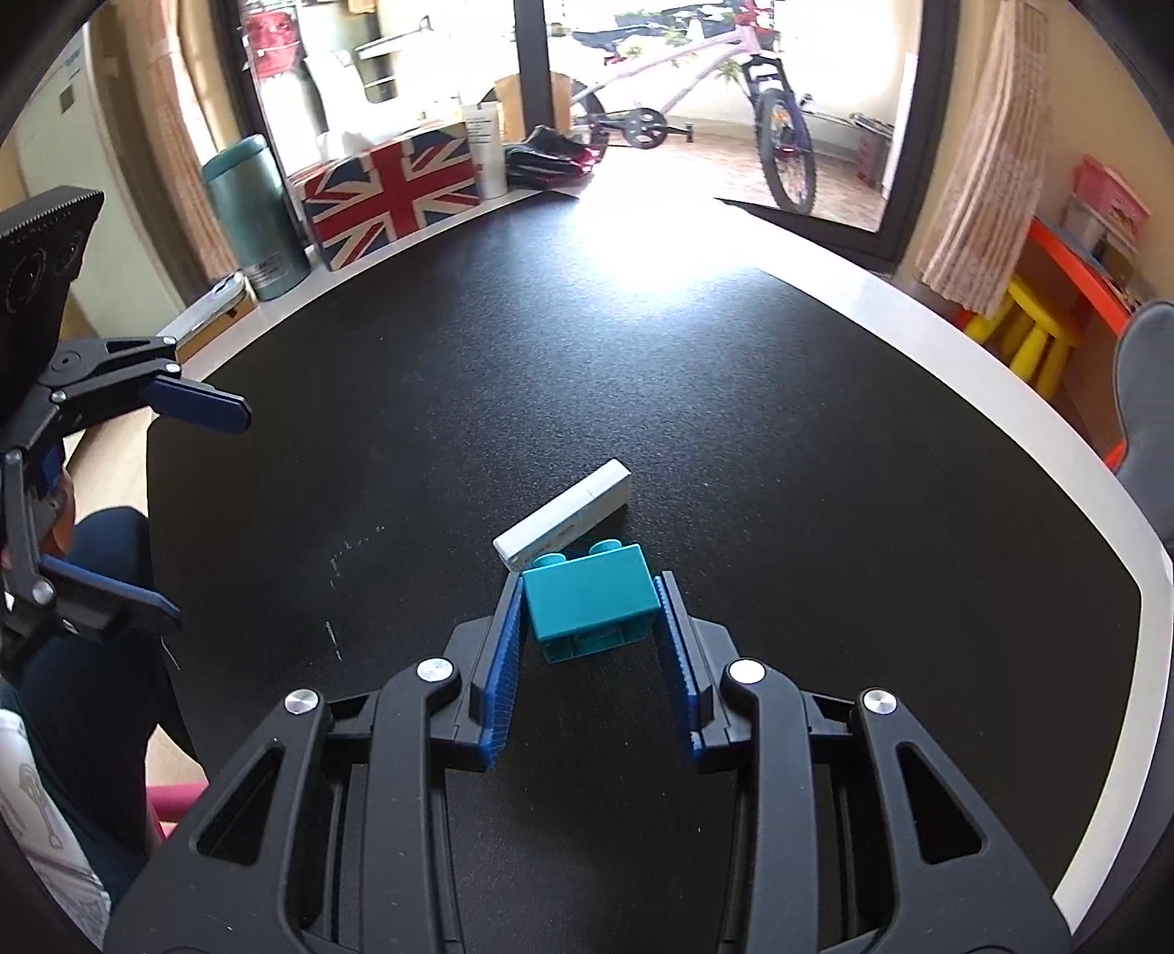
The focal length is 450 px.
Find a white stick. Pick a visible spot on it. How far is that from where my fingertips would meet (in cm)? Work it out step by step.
Where the fingertips would meet: at (590, 600), depth ~ 12.9 cm
White stick: at (563, 525), depth ~ 16.1 cm
Ahead = object depth - fingertip depth = 16.1 - 12.9 = 3.2 cm
Right of the fingertips ~ -0.9 cm
Down from the fingertips ~ -1.9 cm
Total distance = sqrt(ahead**2 + right**2 + down**2) = sqrt(3.2**2 + (-0.9)**2 + (-1.9)**2) = 3.8 cm
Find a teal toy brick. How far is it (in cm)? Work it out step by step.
Pixel: (591, 601)
Edge pixels: (529, 623), (653, 581)
Apparent size = sqrt((653 - 529)**2 + (623 - 581)**2) = 131 px
True size ~ 3.2 cm
Distance = focal length * true size / apparent size = 450 * 3.2 / 131 = 11.0 cm
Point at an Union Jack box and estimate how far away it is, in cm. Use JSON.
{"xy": [392, 197], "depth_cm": 32.4}
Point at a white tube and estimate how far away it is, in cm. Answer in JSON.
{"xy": [487, 150], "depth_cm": 35.0}
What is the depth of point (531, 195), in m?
0.390
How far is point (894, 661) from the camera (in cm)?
13.6
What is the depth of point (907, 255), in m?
0.993
